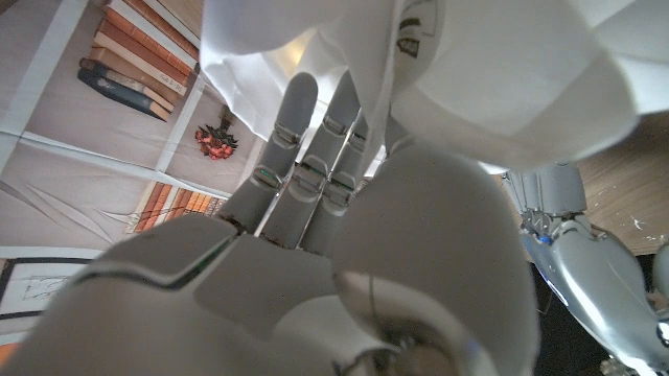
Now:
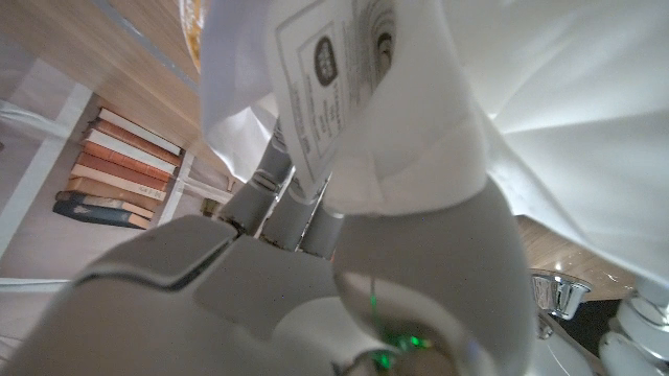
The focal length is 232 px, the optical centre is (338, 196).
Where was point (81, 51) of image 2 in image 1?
out of view
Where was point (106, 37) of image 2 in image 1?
out of view
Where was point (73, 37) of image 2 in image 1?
out of view
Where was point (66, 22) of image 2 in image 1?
out of view
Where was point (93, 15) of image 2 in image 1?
out of view
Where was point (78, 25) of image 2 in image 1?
out of view
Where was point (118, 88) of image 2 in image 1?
out of view
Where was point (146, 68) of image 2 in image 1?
out of view
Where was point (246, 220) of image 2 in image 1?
on the gripper
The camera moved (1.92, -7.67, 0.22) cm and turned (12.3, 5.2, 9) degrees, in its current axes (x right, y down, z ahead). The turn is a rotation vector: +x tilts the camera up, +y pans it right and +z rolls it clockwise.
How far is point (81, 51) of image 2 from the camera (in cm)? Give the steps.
In image 1: out of view, so can't triangulate
Depth ≈ 17.4 cm
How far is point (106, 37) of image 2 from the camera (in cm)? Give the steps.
In image 1: out of view, so can't triangulate
Depth ≈ 14.6 cm
